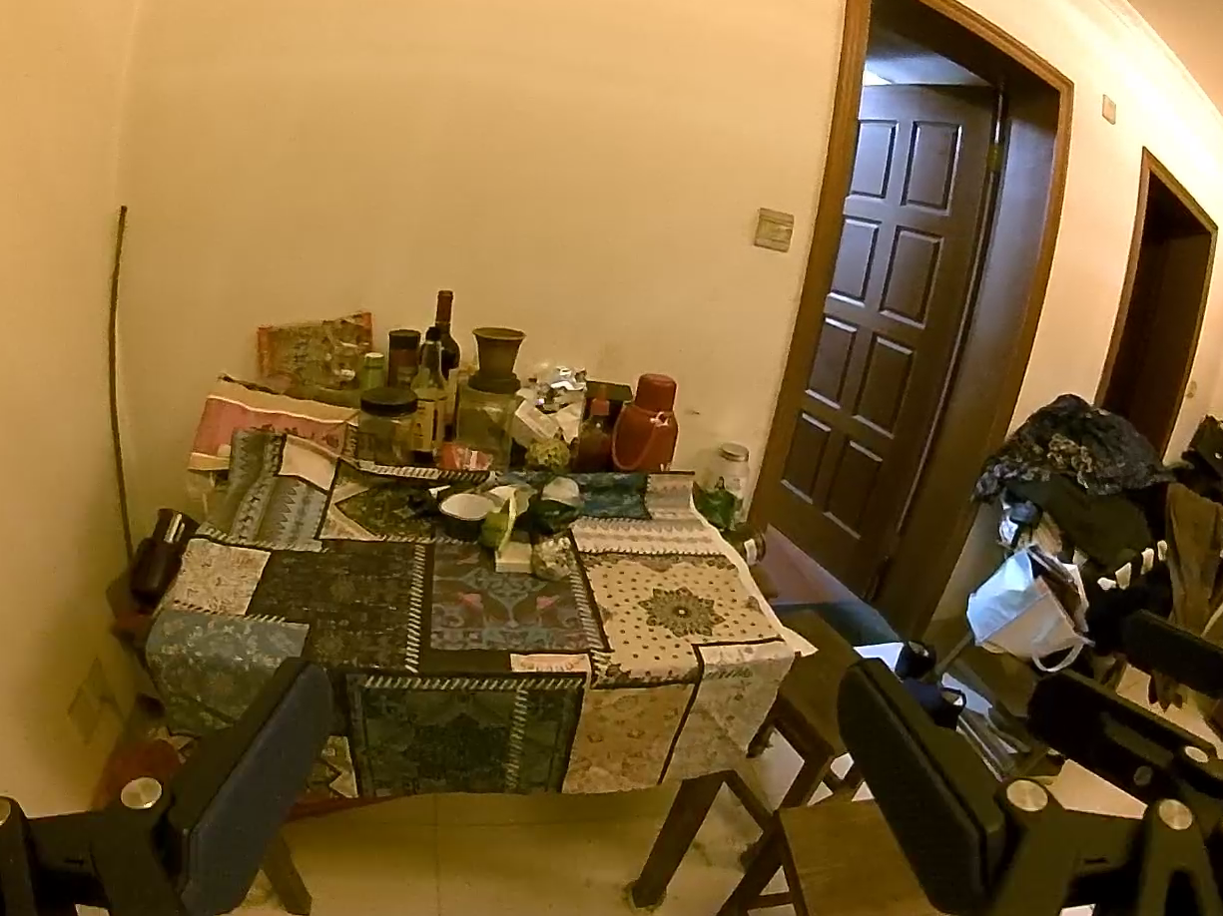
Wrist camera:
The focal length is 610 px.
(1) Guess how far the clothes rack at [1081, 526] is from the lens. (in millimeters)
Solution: 1247 millimeters.
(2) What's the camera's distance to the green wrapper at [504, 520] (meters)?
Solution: 0.756 meters.
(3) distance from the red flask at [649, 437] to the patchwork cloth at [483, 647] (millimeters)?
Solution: 464 millimeters.
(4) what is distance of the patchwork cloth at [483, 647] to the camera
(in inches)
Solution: 24.6 inches.
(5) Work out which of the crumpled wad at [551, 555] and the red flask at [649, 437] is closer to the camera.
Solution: The crumpled wad.
